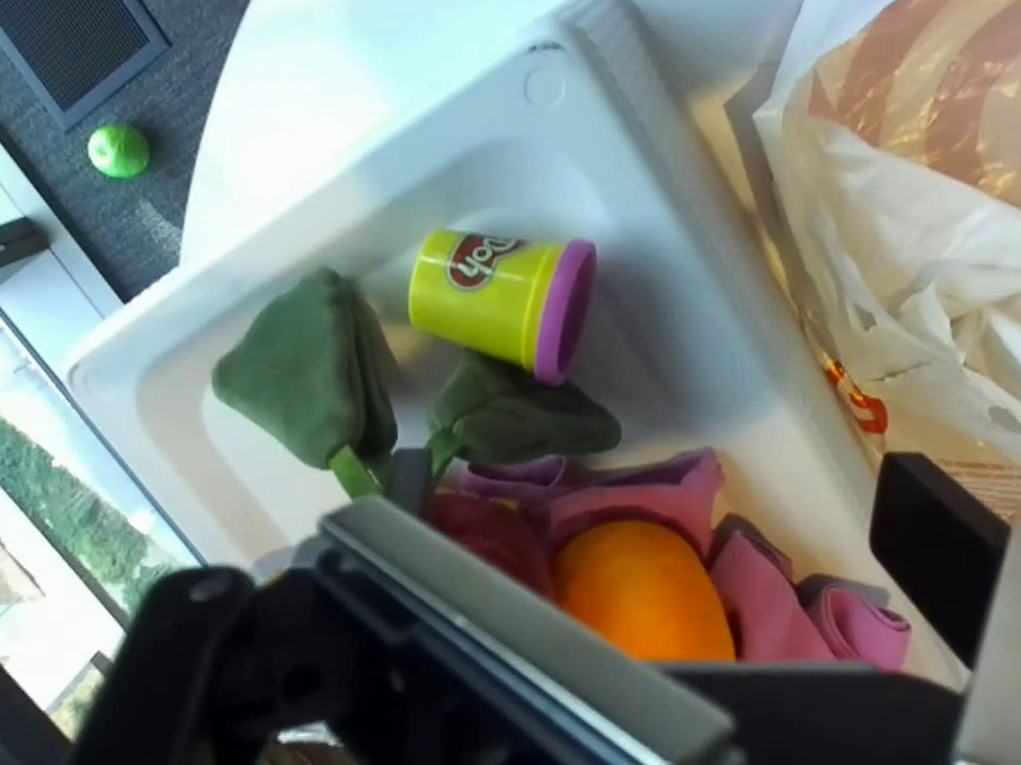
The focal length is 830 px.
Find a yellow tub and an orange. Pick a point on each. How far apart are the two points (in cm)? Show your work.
Yellow tub: at (485, 303), depth ≈ 27.3 cm
Orange: at (644, 596), depth ≈ 28.5 cm
Gap across the image ≈ 11.4 cm
Depth gap = 28.5 - 27.3 = 1.2 cm
Distance = sqrt(gap across the image^2 + depth gap^2) = sqrt(11.4^2 + 1.2^2) = 11.5 cm
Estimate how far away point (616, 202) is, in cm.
28.6
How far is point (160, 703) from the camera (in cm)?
8.2
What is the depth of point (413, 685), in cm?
9.7
